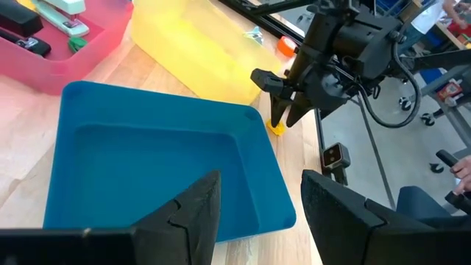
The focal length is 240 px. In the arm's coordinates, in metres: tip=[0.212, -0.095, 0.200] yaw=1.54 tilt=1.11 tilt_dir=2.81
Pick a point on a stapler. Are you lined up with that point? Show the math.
Stapler: at (59, 11)
Going straight down, the gripper lands at: (143, 260)
Gap right in the picture: about -0.207 m
Gap up in the picture: about 0.313 m
Picture right, in the arm's axes = (cos(yaw), sin(yaw)) = (cos(1.54), sin(1.54)) = (0.031, 1.000)
Picture up, in the arm's axes = (-sin(yaw), cos(yaw)) = (-1.000, 0.031)
Move = gap right * picture right + gap up * picture up = -0.207 * (0.031, 1.000) + 0.313 * (-1.000, 0.031) = (-0.319, -0.197) m
Target = tip + move = (0.212, -0.095) + (-0.319, -0.197) = (-0.107, -0.292) m
Length of the move = sqrt((-0.319)^2 + (-0.197)^2) = 0.375 m
Lined up (within 0.02 m)? 0.375 >= 0.02, so no
